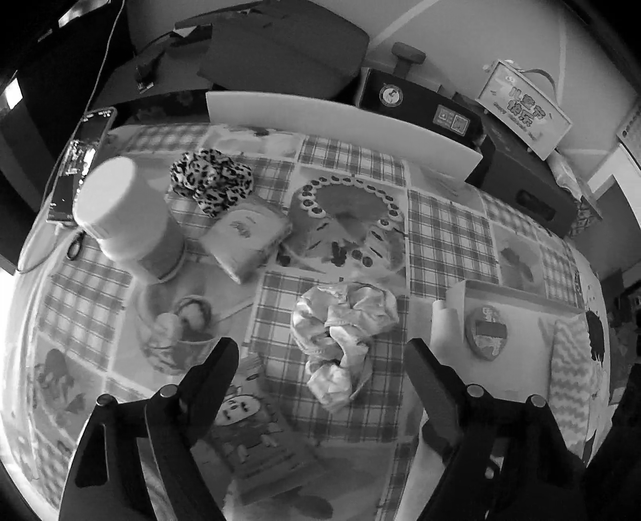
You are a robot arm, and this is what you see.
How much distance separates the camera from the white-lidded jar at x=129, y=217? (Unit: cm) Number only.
10.3
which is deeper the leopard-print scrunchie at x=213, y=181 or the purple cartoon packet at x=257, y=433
leopard-print scrunchie
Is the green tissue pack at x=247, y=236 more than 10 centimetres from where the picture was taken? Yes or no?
yes
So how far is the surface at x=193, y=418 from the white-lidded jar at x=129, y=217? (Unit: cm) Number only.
11.0
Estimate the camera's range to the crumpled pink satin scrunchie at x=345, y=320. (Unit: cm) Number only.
16.2
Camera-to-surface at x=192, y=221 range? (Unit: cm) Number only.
20.1
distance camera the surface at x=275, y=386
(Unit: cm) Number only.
16.0
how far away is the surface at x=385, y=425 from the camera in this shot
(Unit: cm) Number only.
15.6
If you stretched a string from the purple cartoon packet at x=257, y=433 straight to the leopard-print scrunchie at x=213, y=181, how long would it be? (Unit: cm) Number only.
19.3
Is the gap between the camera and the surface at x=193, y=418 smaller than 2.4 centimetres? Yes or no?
no
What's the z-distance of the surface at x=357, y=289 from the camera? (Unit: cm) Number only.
18.3
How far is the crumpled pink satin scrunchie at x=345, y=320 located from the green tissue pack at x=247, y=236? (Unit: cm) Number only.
9.4
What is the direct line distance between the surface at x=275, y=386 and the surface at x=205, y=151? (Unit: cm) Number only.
20.7
